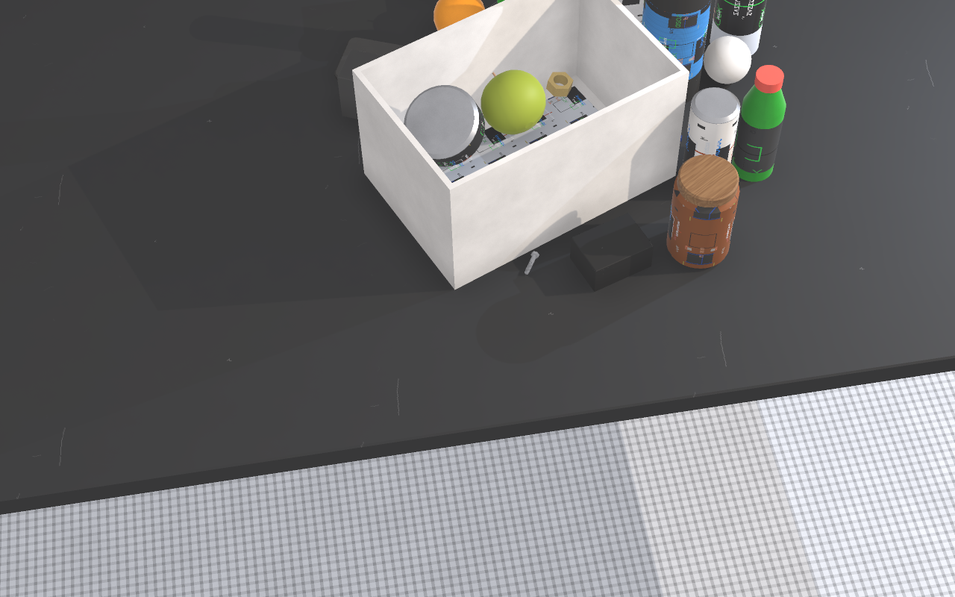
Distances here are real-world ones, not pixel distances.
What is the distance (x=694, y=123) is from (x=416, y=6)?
457 mm

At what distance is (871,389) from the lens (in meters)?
2.380

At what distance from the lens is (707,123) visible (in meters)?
1.649

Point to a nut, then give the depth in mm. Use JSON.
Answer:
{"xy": [561, 79], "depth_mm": 1750}

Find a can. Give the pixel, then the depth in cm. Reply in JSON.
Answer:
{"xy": [446, 124], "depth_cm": 166.0}

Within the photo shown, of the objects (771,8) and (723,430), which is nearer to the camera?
(771,8)

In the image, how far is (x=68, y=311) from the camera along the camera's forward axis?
1675 mm

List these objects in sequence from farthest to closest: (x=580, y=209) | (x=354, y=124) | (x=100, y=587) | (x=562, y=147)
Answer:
(x=100, y=587) → (x=354, y=124) → (x=580, y=209) → (x=562, y=147)

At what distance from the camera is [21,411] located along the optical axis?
5.252ft

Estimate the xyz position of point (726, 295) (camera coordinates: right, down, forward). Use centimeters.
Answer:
(27.1, -0.4, 167.3)

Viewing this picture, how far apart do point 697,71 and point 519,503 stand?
76.2cm

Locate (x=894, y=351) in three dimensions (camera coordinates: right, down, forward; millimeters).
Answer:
(441, 56, 1626)

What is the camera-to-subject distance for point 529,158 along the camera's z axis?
62.38 inches

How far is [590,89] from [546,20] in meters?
0.125

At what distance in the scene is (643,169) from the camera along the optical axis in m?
1.724

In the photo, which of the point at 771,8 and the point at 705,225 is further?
the point at 771,8

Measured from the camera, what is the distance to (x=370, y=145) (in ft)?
5.623

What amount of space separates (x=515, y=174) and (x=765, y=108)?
297 millimetres

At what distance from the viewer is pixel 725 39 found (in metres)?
1.824
